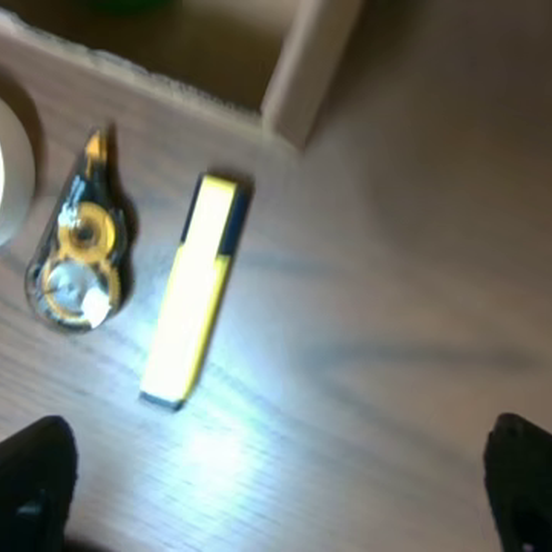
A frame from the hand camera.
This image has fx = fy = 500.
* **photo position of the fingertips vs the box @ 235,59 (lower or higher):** lower
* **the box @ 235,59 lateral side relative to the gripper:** left
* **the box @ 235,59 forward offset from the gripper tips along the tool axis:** 7 inches
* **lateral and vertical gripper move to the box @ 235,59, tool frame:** left by 1 inch; up by 3 inches
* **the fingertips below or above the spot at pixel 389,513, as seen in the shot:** above
